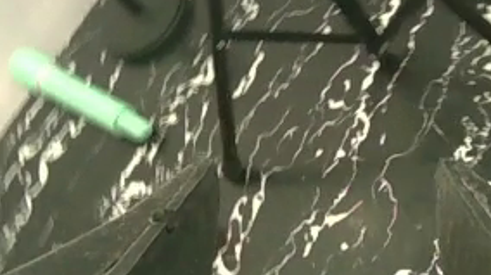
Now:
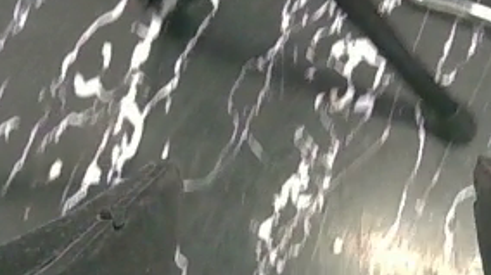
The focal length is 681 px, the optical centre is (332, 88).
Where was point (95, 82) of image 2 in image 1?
[341, 101]
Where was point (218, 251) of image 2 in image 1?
[416, 192]
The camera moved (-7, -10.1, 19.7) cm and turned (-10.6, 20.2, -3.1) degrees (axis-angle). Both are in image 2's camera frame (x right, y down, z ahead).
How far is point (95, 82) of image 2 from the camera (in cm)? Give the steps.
Same point in image 1: (341, 101)
Lens distortion: small
Without the rotation = (341, 101) rotated by (10.6, -20.2, 3.1) degrees = (92, -37)
Disparity in y = -37 - 82 = -119 px
Pixels from centre = -37 - 88 = -125 px
Depth = (focal length · move down - pixels from centre · move ahead) / disparity = (681 · (-10.1) - (-125) · 19.7) / (-119) = (-6878.1 - (-2462.5)) / (-119) = -4415.6 / (-119) = 37.1 cm
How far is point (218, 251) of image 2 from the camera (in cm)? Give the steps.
Same point in image 1: (416, 192)
Lens distortion: small
Without the rotation = (416, 192) rotated by (10.6, -20.2, 3.1) degrees = (170, 63)
Disparity in y = 63 - 251 = -188 px
Pixels from centre = 63 - 88 = -25 px
Depth = (focal length · move down - pixels from centre · move ahead) / disparity = (681 · (-10.1) - (-25) · 19.7) / (-188) = (-6878.1 - (-492.5)) / (-188) = -6385.6 / (-188) = 34.0 cm
